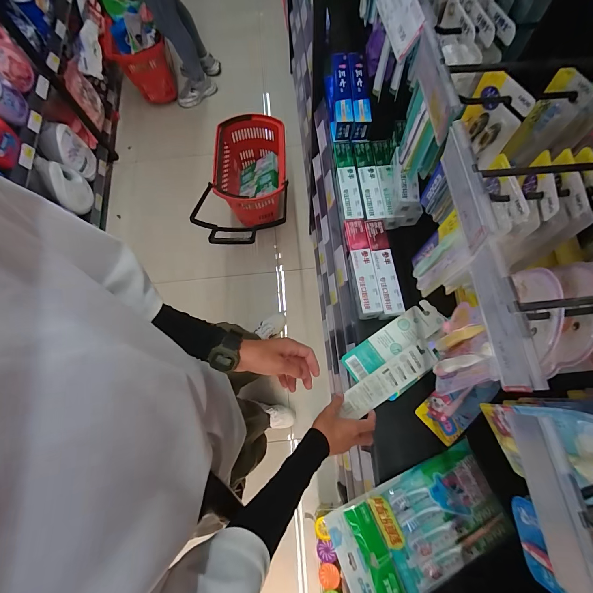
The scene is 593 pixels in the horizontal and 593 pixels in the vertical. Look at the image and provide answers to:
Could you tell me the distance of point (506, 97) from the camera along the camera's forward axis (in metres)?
0.309

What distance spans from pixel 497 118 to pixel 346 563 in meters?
0.684

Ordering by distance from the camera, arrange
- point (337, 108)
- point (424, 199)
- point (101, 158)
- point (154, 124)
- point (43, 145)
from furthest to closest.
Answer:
1. point (154, 124)
2. point (101, 158)
3. point (43, 145)
4. point (337, 108)
5. point (424, 199)

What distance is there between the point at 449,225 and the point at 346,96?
0.573 m

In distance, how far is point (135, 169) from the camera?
178.1 centimetres

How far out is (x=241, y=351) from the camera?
44.6 centimetres

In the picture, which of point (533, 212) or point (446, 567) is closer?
point (533, 212)

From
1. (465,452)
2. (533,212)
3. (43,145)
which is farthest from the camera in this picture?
(43,145)

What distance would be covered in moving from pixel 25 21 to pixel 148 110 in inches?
23.71

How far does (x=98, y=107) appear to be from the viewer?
1622mm

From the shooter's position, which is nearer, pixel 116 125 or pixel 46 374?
pixel 46 374

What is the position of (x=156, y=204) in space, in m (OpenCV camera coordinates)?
(-0.795, -0.524, 1.744)

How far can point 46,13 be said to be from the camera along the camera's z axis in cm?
134.7

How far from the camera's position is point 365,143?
779 millimetres

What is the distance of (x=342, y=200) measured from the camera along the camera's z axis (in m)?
0.740

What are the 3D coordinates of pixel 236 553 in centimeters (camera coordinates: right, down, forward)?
(-6.8, 29.1, 34.8)

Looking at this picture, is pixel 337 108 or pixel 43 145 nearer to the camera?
pixel 337 108

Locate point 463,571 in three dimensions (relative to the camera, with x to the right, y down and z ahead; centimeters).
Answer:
(28.6, 47.0, 52.6)

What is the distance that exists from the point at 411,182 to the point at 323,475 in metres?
1.162

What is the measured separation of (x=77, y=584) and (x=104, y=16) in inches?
95.89

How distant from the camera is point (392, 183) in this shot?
0.746 meters

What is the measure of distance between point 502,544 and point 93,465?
67.3cm

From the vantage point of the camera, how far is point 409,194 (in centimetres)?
66.7
